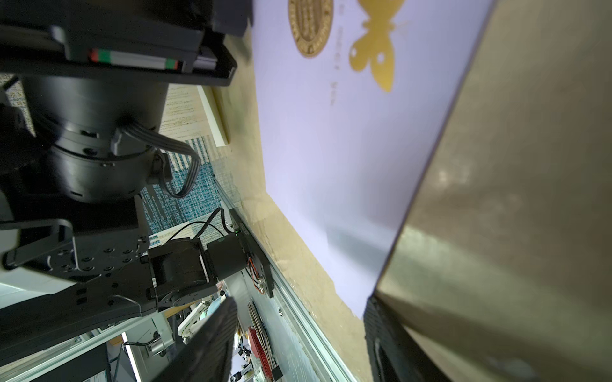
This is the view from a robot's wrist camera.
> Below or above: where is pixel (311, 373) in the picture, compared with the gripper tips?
below
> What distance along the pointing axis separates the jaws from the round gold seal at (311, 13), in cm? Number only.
2.7
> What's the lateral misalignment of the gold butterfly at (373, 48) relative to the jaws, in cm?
1.8 right
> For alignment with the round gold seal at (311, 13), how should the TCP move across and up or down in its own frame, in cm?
0.2 right / 10.5 up
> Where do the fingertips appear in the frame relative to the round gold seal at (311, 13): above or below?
below
